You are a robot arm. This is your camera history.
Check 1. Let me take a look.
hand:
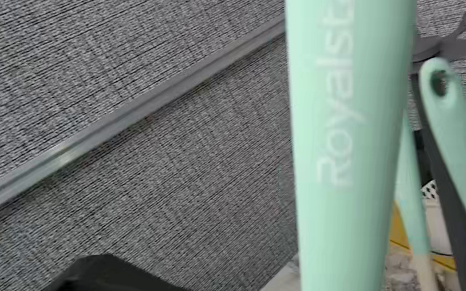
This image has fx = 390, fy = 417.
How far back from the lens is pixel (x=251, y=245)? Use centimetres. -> 83.6
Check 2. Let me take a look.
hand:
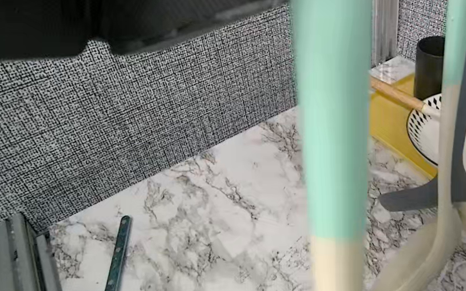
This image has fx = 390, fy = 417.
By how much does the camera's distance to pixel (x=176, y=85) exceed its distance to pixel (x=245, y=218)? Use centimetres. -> 13.8
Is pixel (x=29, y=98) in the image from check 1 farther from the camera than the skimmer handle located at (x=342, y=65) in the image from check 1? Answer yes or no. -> yes
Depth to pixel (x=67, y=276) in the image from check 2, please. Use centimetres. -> 57.0
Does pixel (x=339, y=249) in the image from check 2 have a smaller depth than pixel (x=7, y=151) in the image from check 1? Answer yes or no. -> yes
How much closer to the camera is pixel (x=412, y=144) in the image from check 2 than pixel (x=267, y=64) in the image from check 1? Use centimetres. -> 26.4
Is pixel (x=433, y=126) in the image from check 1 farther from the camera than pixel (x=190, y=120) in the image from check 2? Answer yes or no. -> no
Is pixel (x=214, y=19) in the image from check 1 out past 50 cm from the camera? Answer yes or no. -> yes
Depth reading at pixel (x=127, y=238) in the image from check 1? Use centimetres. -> 74.5
